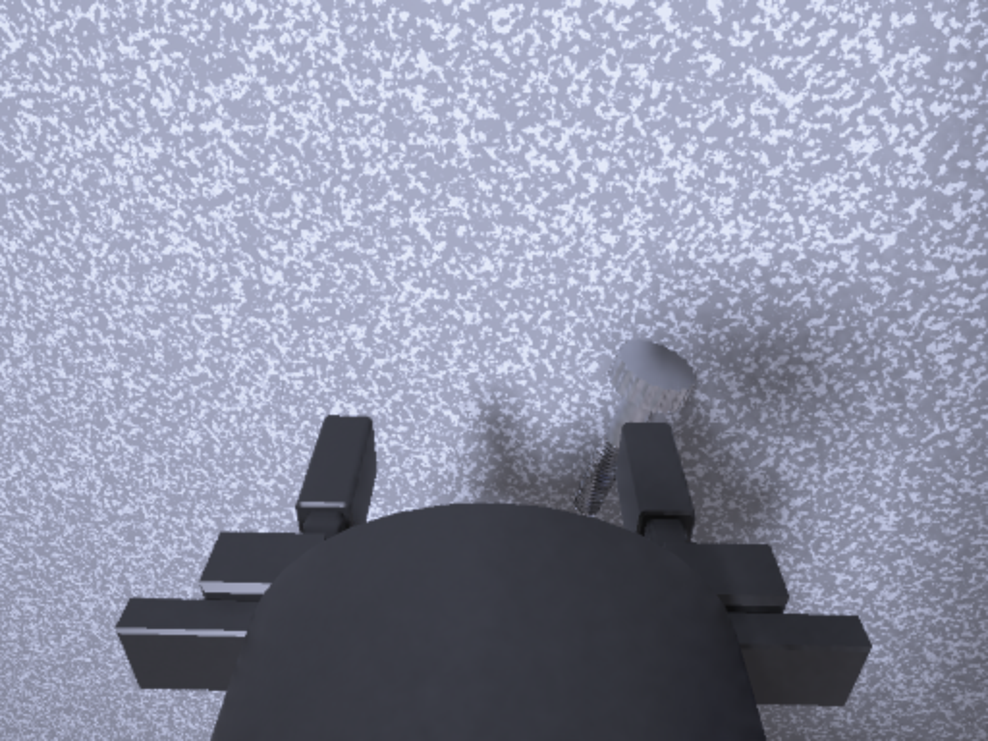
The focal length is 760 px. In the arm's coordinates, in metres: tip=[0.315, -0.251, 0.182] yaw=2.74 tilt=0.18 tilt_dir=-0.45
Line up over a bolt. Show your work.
Bolt: at (645, 390)
Where the gripper would land: (557, 250)
Gap right in the picture ≈ 0.030 m
Gap up in the picture ≈ -0.029 m
Picture right, in the arm's axes = (cos(yaw), sin(yaw)) = (cos(2.74), sin(2.74)) = (-0.920, 0.391)
Picture up, in the arm's axes = (-sin(yaw), cos(yaw)) = (-0.391, -0.920)
Move = gap right × picture right + gap up × picture up = 0.030 × (-0.920, 0.391) + (-0.029) × (-0.391, -0.920) = (-0.016, 0.038) m
New position = tip + move = (0.315, -0.251) + (-0.016, 0.038) = (0.299, -0.213) m
Length of the move = √((-0.016)² + 0.038²) = 0.041 m
Lined up before moving (within 0.02 m)? 0.041 ≥ 0.02, so no
